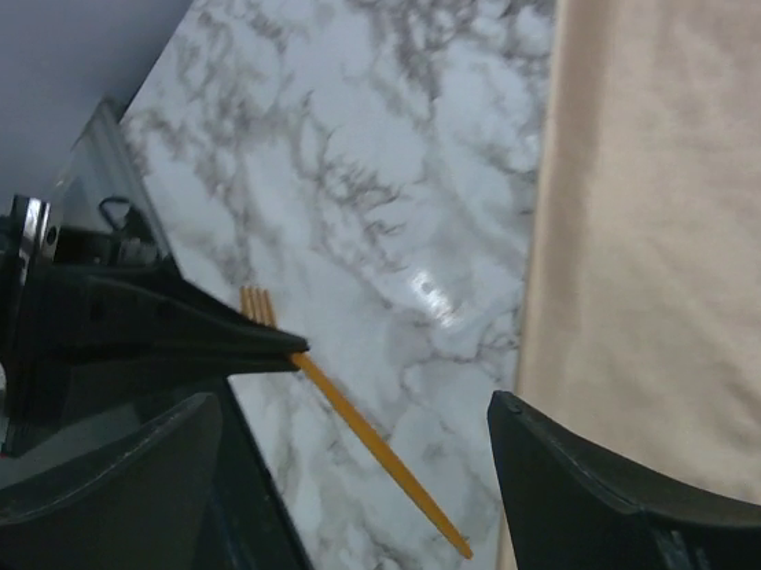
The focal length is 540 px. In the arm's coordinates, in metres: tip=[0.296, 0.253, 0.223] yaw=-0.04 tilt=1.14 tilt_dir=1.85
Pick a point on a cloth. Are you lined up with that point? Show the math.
Cloth: at (665, 335)
Spot straight below the gripper: (562, 414)
Error right in the image ≈ 0.058 m
Error up in the image ≈ 0.040 m
Image right, in the arm's axes = (cos(yaw), sin(yaw)) = (cos(-0.04), sin(-0.04)) = (0.999, -0.040)
Image up, in the arm's axes = (-sin(yaw), cos(yaw)) = (0.040, 0.999)
Move = error right * image right + error up * image up = 0.058 * (0.999, -0.040) + 0.040 * (0.040, 0.999) = (0.060, 0.038) m
Goal = tip + move = (0.296, 0.253) + (0.060, 0.038) = (0.356, 0.291) m
Distance to move = sqrt(0.060^2 + 0.038^2) = 0.071 m
Lined up (within 0.02 m)? 0.071 >= 0.02, so no
